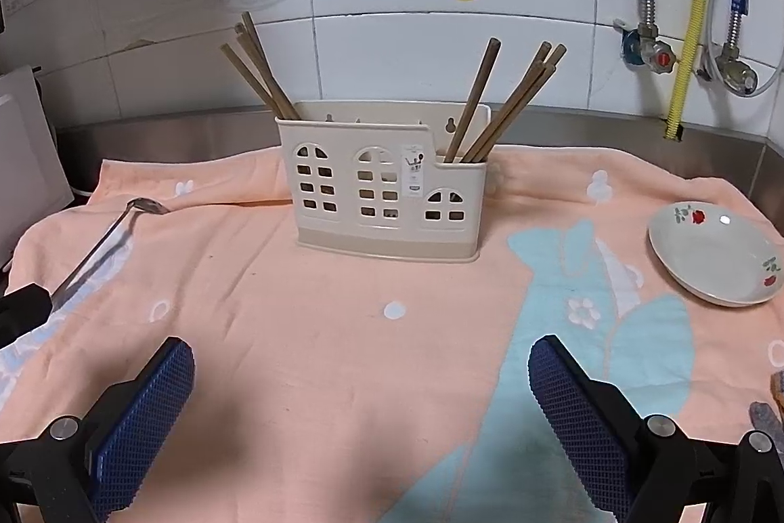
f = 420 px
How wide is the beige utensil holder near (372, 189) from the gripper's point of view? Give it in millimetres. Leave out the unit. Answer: 185
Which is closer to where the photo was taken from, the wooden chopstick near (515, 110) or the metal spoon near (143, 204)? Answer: wooden chopstick
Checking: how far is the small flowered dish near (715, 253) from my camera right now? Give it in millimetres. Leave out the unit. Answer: 346
